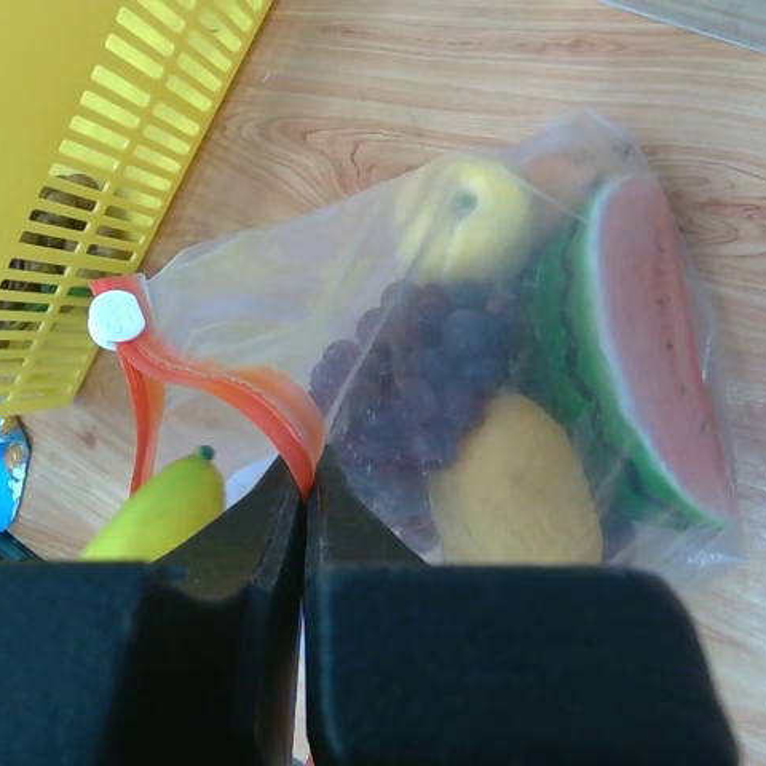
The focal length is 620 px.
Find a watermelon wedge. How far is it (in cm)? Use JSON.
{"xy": [616, 366], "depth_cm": 25.9}
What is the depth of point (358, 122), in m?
0.381
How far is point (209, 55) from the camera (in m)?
0.390
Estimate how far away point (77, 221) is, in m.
0.404
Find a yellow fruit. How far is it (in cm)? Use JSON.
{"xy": [513, 503], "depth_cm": 27.3}
